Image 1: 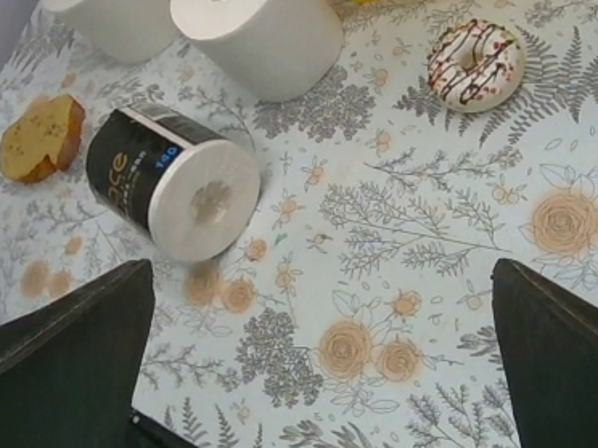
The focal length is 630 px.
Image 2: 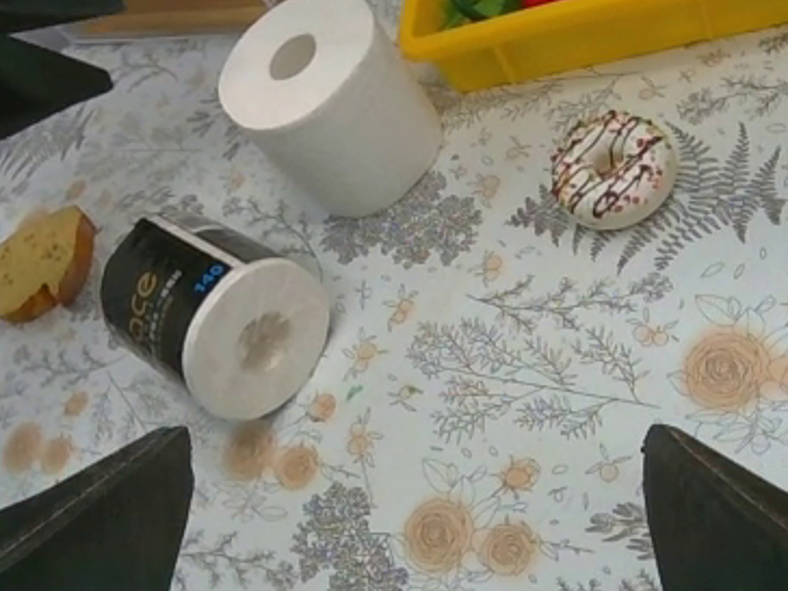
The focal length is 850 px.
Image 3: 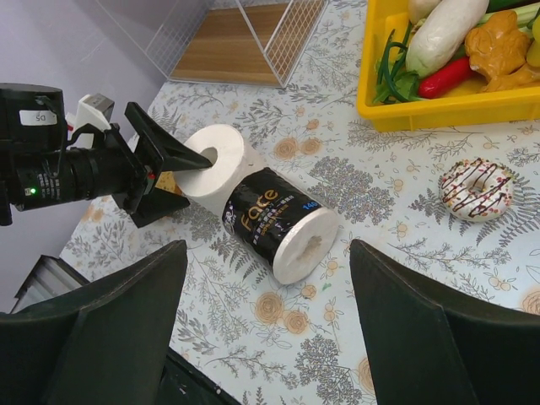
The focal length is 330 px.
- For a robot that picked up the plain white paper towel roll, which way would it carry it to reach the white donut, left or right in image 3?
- Right.
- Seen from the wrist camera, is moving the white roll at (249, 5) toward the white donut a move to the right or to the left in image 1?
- Right.
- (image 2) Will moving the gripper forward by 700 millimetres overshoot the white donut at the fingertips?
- Yes.
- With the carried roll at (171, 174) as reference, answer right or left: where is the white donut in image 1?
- Right.
